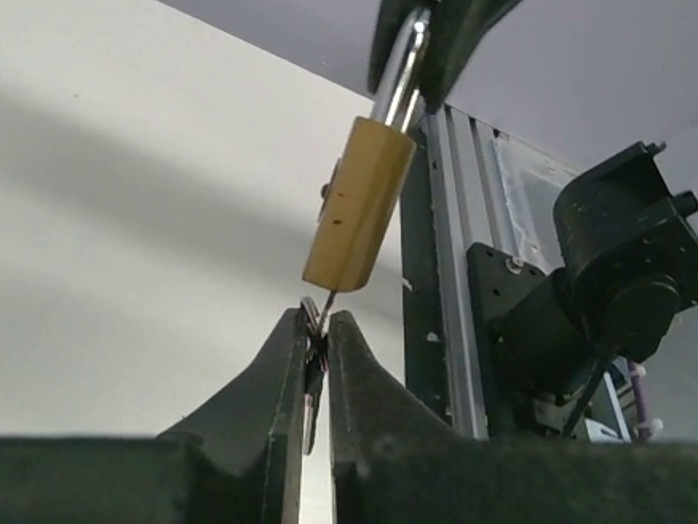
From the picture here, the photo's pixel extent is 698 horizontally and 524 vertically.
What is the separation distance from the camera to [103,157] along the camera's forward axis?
36.4 centimetres

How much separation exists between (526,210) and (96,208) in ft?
1.225

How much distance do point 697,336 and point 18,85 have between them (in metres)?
0.571

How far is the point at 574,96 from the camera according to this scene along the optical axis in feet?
2.055

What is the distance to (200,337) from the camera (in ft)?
1.029

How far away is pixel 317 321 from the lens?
14.0cm

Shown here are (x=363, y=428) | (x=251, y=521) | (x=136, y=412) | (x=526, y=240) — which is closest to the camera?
(x=251, y=521)

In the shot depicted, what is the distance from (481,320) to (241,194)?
178 millimetres

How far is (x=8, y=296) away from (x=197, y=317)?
8.9 centimetres

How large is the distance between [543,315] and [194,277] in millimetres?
204

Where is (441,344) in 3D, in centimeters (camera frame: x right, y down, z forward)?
(6.2, 5.5, 42.2)

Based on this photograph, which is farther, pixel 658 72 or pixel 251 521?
pixel 658 72

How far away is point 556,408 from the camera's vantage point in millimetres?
384

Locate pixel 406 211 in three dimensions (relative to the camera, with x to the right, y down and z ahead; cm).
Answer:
(4.6, -4.1, 50.4)

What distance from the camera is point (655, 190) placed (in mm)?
320

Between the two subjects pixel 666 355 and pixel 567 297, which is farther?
pixel 666 355

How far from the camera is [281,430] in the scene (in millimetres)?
80

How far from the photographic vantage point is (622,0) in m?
0.560

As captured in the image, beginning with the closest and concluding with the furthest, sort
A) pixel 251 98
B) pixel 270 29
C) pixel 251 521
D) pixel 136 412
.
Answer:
pixel 251 521, pixel 136 412, pixel 251 98, pixel 270 29

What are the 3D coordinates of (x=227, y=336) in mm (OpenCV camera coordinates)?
(-63, 39, 323)

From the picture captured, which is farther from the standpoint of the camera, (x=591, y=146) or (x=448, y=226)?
(x=591, y=146)

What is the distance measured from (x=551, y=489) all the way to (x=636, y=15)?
63.8 cm

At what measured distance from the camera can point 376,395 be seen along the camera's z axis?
0.094 m
